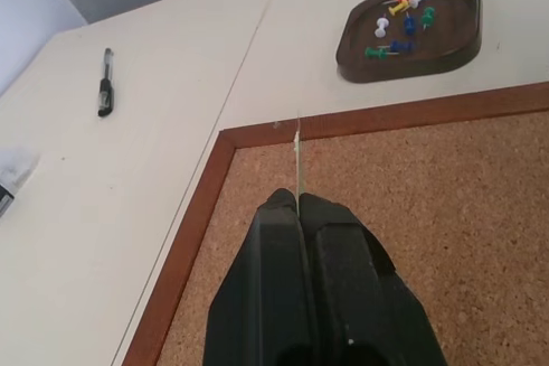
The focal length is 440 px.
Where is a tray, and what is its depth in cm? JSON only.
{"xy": [461, 45], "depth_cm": 26.0}
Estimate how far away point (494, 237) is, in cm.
17.3
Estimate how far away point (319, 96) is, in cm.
30.2
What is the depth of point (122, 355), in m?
0.222
